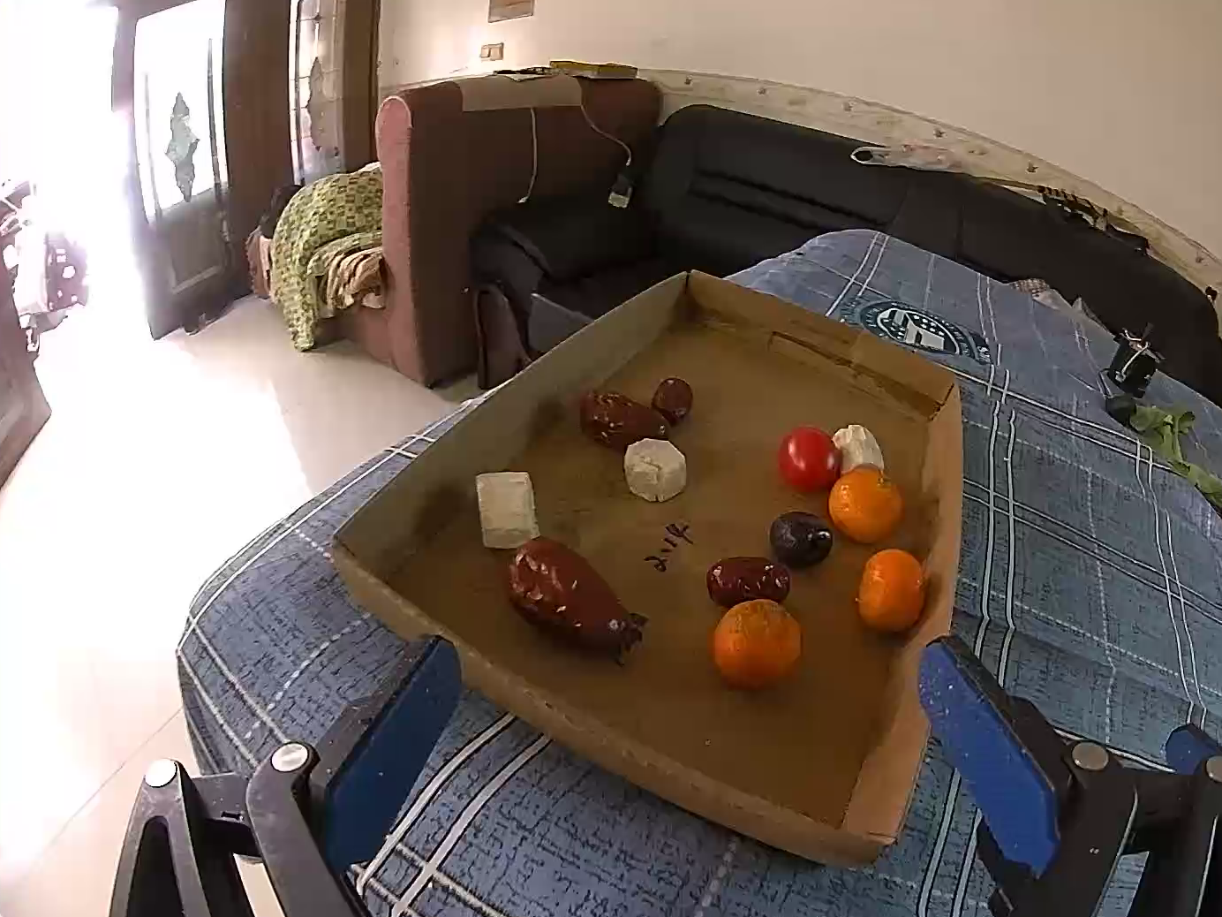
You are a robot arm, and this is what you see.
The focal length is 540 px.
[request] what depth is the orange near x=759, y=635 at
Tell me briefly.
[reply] Somewhere near 17.4 cm.
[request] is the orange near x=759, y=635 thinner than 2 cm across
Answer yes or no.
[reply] no
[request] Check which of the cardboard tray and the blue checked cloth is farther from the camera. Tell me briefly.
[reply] Looks like the cardboard tray.
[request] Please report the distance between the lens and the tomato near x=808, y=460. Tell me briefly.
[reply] Approximately 25.4 cm.
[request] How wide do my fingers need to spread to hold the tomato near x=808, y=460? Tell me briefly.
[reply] Something like 3.0 cm.
